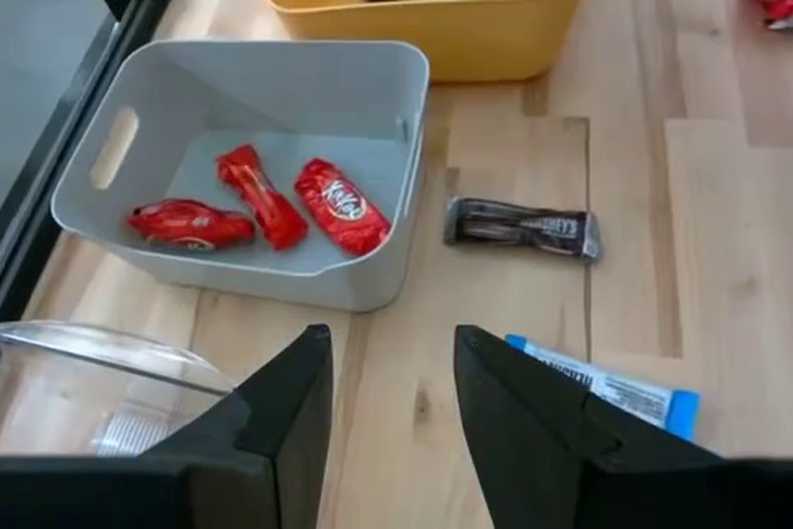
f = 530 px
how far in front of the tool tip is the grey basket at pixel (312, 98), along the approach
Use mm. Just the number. 258
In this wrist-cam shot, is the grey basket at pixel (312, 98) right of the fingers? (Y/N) N
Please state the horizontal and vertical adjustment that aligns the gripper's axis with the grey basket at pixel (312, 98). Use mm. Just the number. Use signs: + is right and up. (-34, 34)
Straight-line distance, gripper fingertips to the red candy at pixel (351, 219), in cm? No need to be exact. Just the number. 21
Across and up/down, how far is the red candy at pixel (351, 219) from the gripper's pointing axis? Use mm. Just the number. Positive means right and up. (-8, -33)
